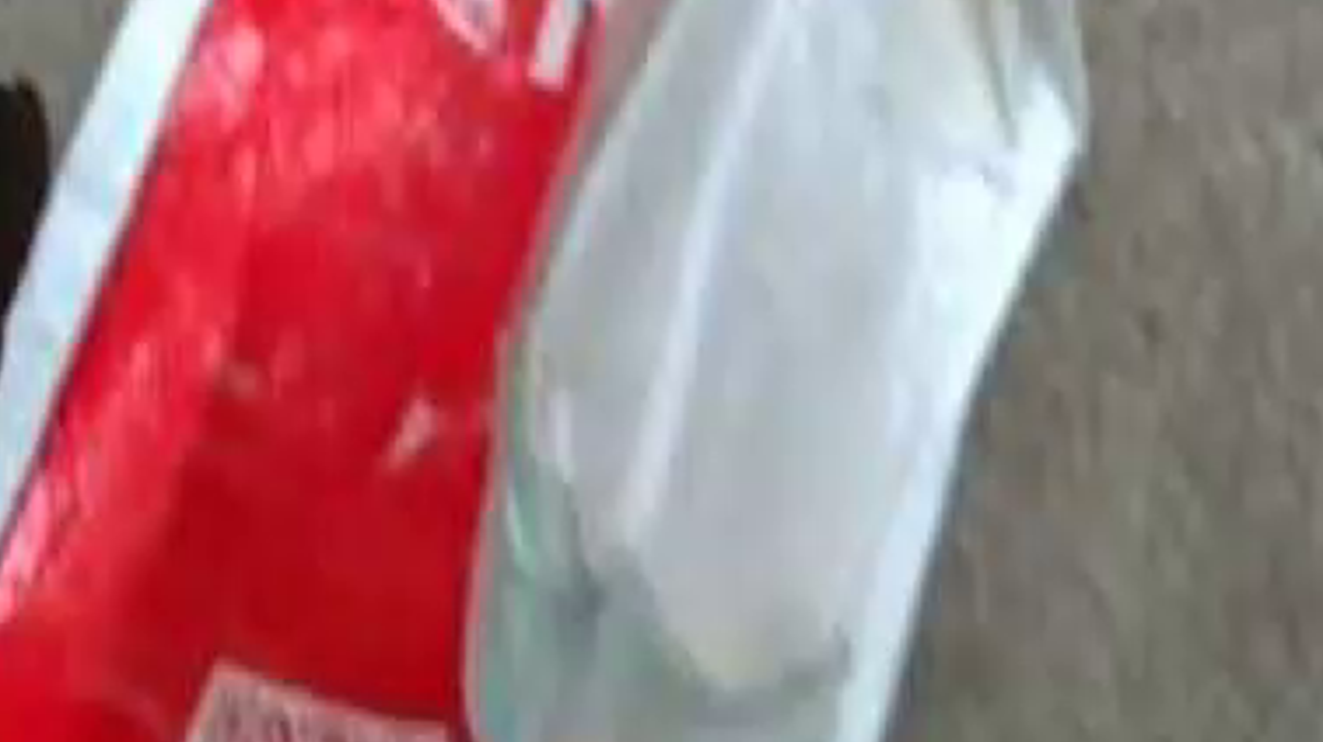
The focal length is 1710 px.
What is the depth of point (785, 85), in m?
0.18
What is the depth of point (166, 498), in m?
0.17
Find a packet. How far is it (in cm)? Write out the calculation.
Pixel: (393, 288)
Opposite edges: (122, 22), (1005, 327)
Size in the image = sqrt((1005 - 122)**2 + (327 - 22)**2) = 934 px
True size ~ 9.9 cm
Distance = focal length * true size / size in the image = 1710 * 9.9 / 934 = 18.1 cm
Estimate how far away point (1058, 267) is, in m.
0.20
